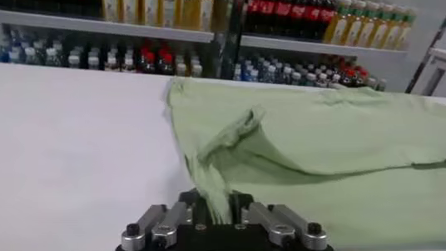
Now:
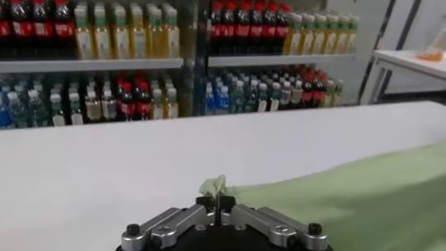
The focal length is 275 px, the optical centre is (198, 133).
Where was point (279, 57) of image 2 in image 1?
[319, 44]
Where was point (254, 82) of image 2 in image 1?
[287, 69]
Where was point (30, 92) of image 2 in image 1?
[48, 51]
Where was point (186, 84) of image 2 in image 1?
[214, 64]
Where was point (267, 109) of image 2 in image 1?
hidden
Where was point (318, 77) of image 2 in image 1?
[358, 74]
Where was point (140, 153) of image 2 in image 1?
[152, 108]
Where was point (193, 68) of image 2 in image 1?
[223, 47]
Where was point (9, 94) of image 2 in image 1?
[27, 49]
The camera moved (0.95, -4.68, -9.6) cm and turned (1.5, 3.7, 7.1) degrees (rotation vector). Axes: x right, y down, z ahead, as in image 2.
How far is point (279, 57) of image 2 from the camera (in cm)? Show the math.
Match in image 1: (319, 44)
Lens distortion: small
Corrected for the turn = (319, 44) rotated by (-1.5, -3.7, -7.1) degrees = (287, 41)
Parallax in y = 41 - 57 = -16 px
Pixels from centre = 41 - 133 = -92 px
Depth = (focal length × move down - pixels from centre × move ahead) / parallax = (275 × (-4.68) - (-92) × (-9.6)) / (-16) = (-1287 - 883.2) / (-16) = -2170.2 / (-16) = 135.6 cm
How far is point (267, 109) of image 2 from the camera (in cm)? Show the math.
Match in image 1: hidden, so can't triangulate
Depth ≈ 151.1 cm
